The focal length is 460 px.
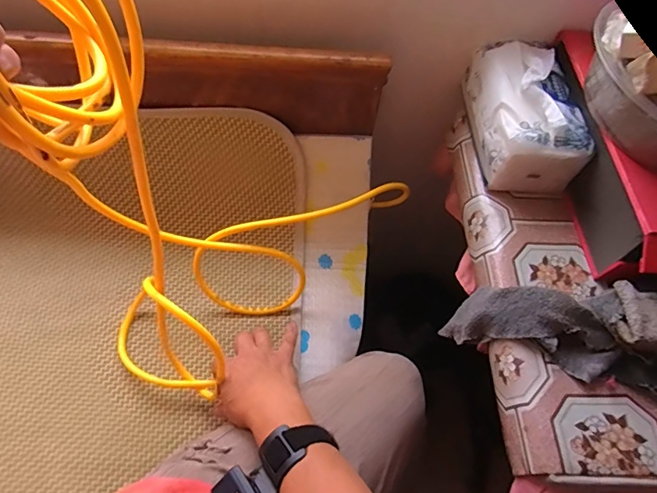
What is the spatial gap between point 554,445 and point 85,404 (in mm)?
487

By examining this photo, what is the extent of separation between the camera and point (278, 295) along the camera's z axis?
602 mm

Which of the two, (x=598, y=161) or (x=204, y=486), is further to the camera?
(x=598, y=161)

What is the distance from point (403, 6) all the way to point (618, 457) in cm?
48.6

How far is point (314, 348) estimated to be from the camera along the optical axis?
0.56m

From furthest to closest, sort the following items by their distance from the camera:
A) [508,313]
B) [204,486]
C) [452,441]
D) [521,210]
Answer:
[452,441]
[521,210]
[508,313]
[204,486]

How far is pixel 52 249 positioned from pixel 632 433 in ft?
2.21

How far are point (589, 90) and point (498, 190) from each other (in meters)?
0.13

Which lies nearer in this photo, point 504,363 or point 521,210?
point 504,363

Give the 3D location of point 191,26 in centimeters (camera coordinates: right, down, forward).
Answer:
(-16.0, -25.7, 53.2)

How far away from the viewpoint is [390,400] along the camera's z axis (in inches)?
18.84

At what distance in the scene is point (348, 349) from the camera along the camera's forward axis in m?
0.57

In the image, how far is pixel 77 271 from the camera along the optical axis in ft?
1.95

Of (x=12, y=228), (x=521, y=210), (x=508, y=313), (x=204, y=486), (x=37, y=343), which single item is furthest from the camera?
(x=12, y=228)

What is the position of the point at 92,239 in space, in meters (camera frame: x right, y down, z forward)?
(-0.318, -0.010, 0.613)

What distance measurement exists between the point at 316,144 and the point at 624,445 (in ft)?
1.44

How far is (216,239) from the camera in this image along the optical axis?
0.52m

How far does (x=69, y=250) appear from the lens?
605mm

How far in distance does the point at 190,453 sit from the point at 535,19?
0.58 m

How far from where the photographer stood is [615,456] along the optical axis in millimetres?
378

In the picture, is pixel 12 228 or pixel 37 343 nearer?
pixel 37 343

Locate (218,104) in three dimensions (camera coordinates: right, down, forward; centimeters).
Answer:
(-13.3, -17.0, 54.8)

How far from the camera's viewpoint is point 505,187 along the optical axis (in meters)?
0.50
